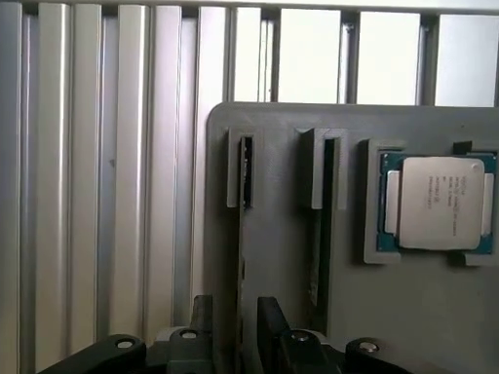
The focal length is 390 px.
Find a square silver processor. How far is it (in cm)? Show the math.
Pixel: (439, 204)
Edges: (386, 203), (482, 203)
Span in pixels = 482 − 386 = 96 px
Real span ≈ 4.3 cm
Depth = focal length × real span ÷ span in pixels = 390 × 4.3 ÷ 96 = 17.5 cm
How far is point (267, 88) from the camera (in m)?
0.195
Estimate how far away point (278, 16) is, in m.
0.194
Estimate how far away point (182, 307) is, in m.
0.199
